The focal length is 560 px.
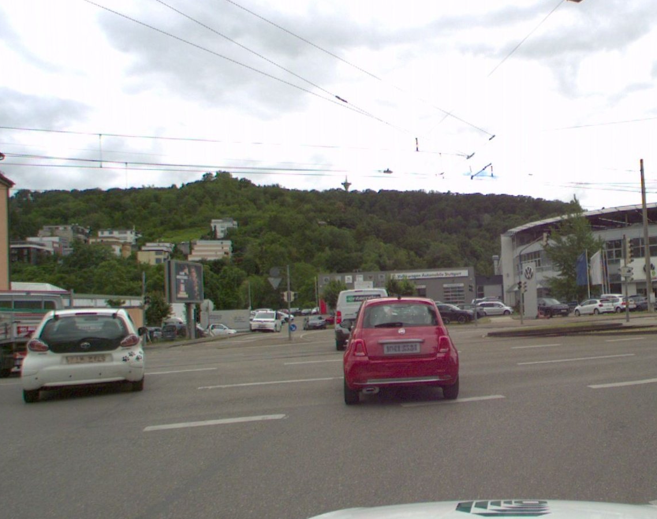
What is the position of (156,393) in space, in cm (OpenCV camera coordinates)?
(-266, 224, 1060)

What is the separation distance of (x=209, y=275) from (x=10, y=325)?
232 feet

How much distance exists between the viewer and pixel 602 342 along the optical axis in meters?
14.3

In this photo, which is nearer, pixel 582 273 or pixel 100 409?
pixel 100 409

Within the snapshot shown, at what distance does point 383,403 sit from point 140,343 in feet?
15.3

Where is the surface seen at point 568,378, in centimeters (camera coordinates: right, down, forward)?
(418, 204, 899)

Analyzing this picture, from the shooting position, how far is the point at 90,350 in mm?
10144

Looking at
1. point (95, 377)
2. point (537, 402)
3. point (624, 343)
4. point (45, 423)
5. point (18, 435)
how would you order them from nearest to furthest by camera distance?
point (537, 402) → point (18, 435) → point (45, 423) → point (95, 377) → point (624, 343)

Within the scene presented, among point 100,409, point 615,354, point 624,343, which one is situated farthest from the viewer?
point 624,343

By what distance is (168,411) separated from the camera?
8.67m

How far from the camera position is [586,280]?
5885 cm

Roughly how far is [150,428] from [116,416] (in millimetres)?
1479

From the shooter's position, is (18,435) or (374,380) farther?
(18,435)

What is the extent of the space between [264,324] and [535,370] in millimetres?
41600

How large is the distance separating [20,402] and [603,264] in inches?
2470

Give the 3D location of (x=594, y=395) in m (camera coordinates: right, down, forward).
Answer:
(3.78, 1.92, 7.21)

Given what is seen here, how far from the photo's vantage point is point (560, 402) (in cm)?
699

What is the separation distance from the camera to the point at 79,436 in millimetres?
7444

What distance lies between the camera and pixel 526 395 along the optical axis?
25.2 feet

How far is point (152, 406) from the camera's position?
9144 millimetres

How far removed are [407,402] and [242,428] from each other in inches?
86.2

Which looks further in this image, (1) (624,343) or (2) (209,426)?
(1) (624,343)

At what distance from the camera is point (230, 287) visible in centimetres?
8247
